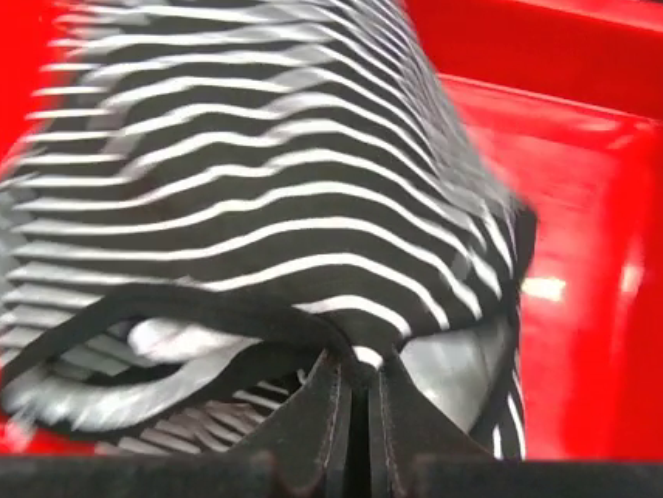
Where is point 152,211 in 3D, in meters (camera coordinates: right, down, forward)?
(-0.046, -0.010, 0.162)

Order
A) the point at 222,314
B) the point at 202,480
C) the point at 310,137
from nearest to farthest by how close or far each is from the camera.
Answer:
1. the point at 202,480
2. the point at 222,314
3. the point at 310,137

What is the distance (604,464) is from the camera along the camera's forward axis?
3.3 centimetres

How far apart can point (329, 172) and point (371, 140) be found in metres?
0.017

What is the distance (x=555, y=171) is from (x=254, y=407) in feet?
0.791

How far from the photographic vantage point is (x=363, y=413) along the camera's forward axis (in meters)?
0.097

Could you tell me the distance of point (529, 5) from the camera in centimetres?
27.0

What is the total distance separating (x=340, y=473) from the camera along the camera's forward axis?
0.071 meters

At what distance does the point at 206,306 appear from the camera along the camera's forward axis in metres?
0.143

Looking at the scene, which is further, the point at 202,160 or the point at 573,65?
the point at 573,65

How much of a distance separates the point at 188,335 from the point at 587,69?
25.3cm

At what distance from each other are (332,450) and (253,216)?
0.085 m

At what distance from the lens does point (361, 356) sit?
0.124 meters

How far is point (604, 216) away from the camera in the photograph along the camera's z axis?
0.325 metres

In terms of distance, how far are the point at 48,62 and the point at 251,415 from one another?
0.288 metres

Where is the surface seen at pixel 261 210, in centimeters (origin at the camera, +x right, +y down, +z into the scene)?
(-1.8, -1.0, 15.5)

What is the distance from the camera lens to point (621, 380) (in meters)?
0.304

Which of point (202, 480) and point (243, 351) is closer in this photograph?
point (202, 480)

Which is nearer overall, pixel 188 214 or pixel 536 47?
pixel 188 214

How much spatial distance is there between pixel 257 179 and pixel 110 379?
0.202ft

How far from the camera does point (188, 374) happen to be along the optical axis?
5.75 inches

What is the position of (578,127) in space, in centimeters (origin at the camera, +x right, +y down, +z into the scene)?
(13.7, -6.7, 33.2)

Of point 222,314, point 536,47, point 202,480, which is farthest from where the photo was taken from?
point 536,47
